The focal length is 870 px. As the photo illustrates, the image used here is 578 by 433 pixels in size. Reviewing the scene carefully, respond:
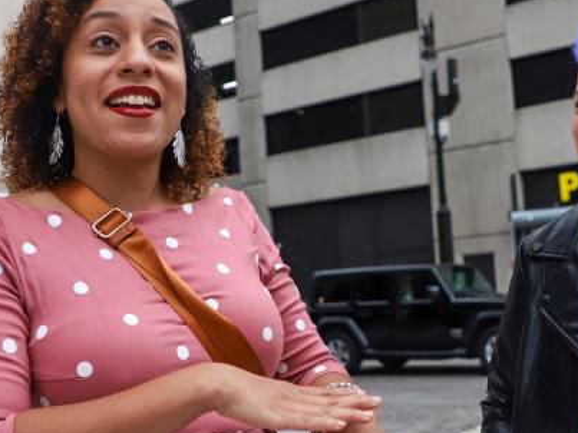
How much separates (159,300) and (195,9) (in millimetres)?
35138

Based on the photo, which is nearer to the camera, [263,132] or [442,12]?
[442,12]

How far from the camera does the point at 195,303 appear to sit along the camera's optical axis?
148 cm

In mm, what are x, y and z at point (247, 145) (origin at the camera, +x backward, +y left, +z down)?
(-32254, 1489, -2598)

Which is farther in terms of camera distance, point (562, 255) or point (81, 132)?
point (562, 255)

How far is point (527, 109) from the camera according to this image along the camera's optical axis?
24.9 meters

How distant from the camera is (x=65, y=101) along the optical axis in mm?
1709

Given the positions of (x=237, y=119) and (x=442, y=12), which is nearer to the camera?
(x=442, y=12)

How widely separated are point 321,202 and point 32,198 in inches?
1123

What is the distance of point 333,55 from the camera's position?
29512 millimetres

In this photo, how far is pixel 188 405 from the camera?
1283mm

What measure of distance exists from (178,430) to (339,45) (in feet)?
95.6

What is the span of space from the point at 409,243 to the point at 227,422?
2643cm

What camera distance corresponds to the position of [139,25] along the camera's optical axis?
1642mm

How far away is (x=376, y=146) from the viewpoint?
92.9ft

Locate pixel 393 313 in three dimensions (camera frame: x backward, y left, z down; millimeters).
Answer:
(-15349, -1858, 1712)

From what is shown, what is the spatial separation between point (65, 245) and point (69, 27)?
0.43 metres

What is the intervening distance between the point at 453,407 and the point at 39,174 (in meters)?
10.3

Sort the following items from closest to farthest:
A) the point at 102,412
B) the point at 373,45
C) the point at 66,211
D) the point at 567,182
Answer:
the point at 102,412 < the point at 66,211 < the point at 567,182 < the point at 373,45

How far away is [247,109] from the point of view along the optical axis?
106ft

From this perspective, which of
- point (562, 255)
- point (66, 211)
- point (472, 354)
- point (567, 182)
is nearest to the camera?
point (66, 211)

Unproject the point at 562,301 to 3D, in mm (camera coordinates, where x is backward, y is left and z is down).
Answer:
(-1971, -632, 197)

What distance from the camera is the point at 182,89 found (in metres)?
1.70
